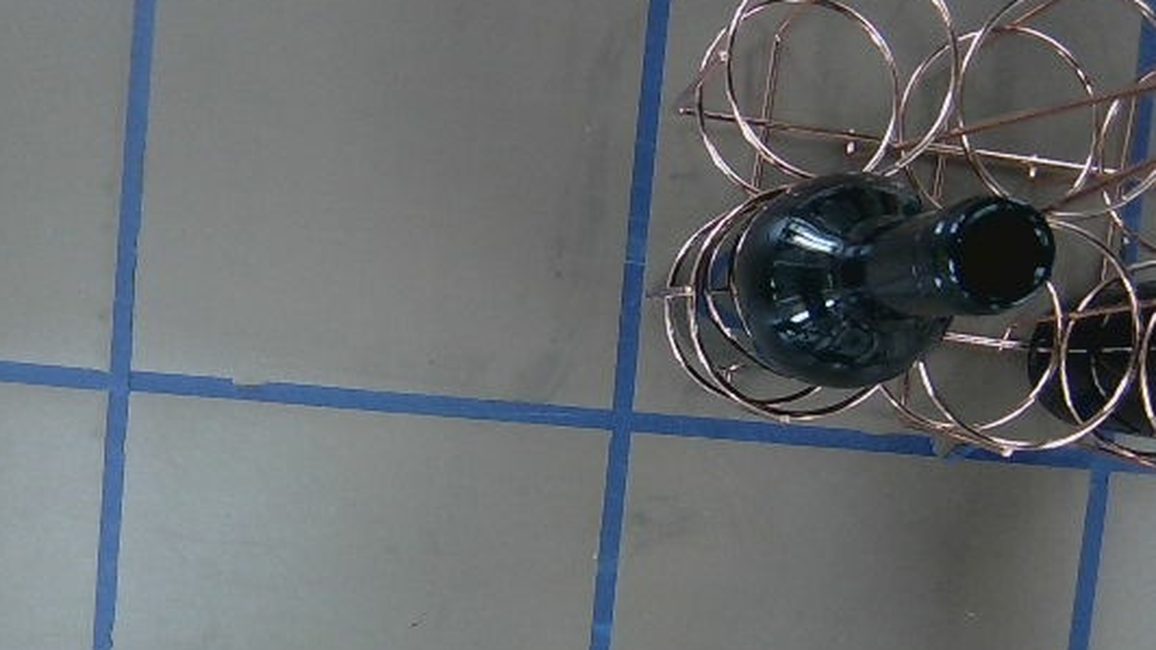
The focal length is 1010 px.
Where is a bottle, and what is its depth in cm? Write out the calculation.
Pixel: (852, 277)
Opposite edges: (872, 383), (906, 190)
Apparent size = sqrt((906 - 872)^2 + (383 - 190)^2) = 196 px
Actual size: about 6.2 cm
Distance from the camera = focal length * actual size / apparent size = 1010 * 6.2 / 196 = 31.9 cm
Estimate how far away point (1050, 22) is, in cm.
48.2
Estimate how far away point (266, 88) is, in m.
0.481
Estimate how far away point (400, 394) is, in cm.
49.2
